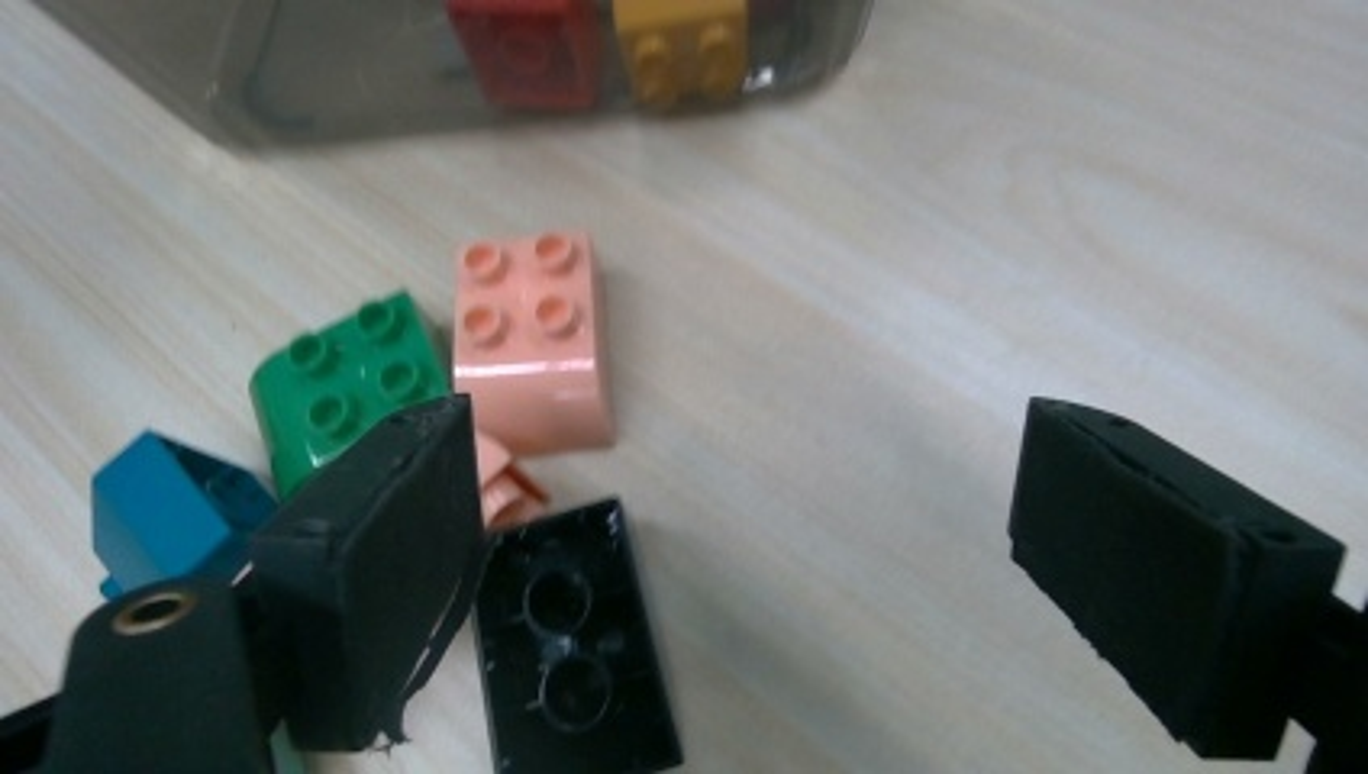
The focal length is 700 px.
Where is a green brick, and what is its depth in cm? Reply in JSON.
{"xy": [359, 369], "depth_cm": 15.4}
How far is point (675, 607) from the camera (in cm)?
14.9
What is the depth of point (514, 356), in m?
0.152
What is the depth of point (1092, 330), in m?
0.165
